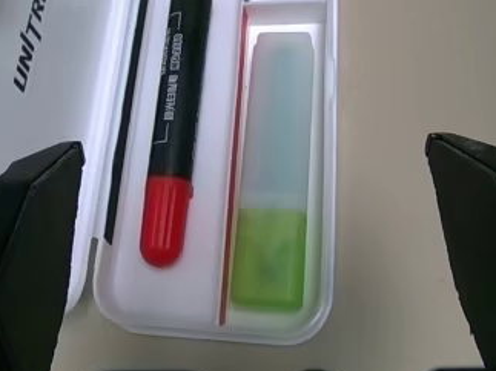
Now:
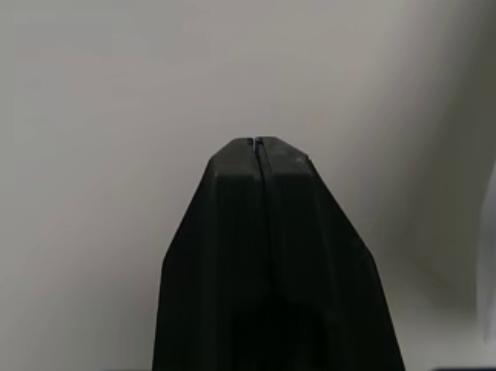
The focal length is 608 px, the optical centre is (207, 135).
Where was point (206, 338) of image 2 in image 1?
on the gripper
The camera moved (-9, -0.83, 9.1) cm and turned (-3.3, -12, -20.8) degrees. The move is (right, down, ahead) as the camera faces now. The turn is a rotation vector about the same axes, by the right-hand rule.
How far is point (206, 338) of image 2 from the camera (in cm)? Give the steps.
Match in image 1: it moves with the camera, so can't triangulate
Depth ≈ 7.0 cm
